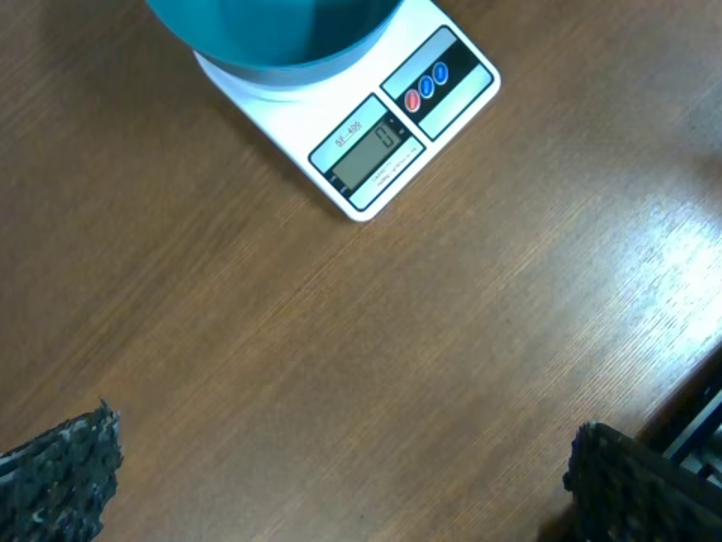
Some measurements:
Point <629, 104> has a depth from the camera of 38 centimeters.
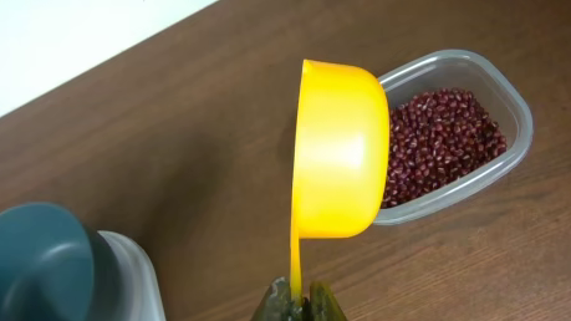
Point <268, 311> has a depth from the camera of 8 centimeters.
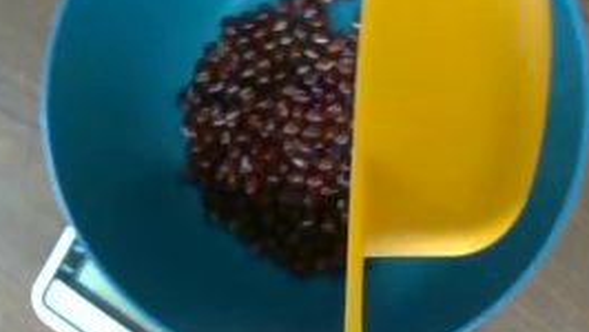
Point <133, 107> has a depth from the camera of 27 centimeters.
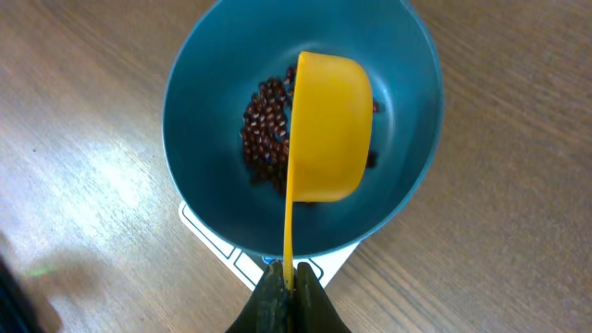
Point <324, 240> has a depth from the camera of 18 centimeters.
